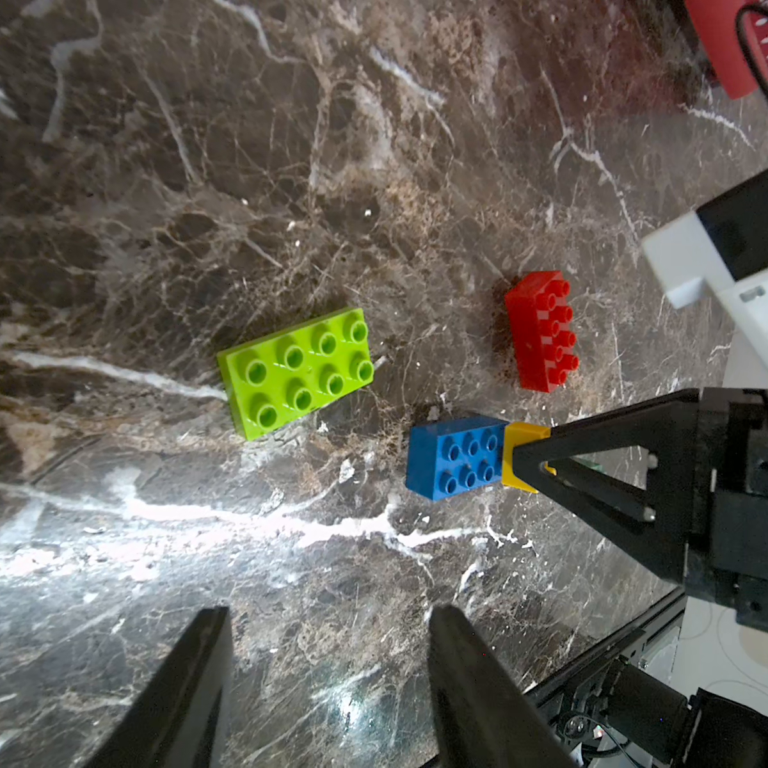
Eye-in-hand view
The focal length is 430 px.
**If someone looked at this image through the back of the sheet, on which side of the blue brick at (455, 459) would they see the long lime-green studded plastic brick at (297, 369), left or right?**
Right.

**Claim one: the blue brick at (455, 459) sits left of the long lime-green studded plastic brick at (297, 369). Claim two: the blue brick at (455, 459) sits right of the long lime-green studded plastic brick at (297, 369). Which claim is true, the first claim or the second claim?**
The second claim.

